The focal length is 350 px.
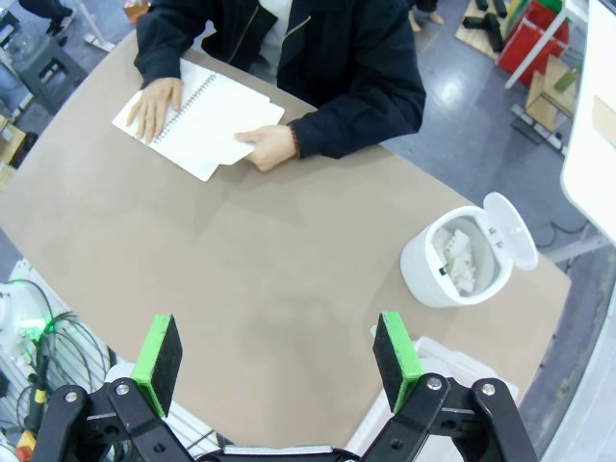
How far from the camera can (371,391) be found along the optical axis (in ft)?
1.78

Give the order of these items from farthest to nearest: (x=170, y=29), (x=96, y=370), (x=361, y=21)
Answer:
(x=96, y=370)
(x=170, y=29)
(x=361, y=21)

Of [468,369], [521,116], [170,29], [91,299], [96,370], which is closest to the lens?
[468,369]

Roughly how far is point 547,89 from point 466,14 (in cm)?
93.9

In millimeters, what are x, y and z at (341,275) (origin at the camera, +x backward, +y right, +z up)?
(-585, 54, -60)

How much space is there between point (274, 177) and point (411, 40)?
36.1 cm

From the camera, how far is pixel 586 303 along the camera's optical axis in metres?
1.45

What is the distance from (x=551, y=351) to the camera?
4.590ft

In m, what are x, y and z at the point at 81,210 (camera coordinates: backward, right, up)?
(-0.605, -0.460, 0.060)

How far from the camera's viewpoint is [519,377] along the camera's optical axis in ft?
1.79

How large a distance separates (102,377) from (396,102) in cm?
85.4

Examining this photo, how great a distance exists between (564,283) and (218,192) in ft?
2.35

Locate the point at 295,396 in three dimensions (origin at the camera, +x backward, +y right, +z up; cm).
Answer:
(-54.1, -2.1, -25.8)

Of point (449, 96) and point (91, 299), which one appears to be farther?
point (449, 96)

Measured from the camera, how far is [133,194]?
2.008 ft

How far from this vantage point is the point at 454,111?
168.2 centimetres

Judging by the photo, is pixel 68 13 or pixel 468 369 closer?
pixel 468 369

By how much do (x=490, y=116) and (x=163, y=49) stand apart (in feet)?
5.61

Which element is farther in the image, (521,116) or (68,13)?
(68,13)

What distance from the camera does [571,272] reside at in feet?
4.89

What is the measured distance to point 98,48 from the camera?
1.75 metres

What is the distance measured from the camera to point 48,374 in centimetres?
65.6

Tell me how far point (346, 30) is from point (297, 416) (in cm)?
67.6
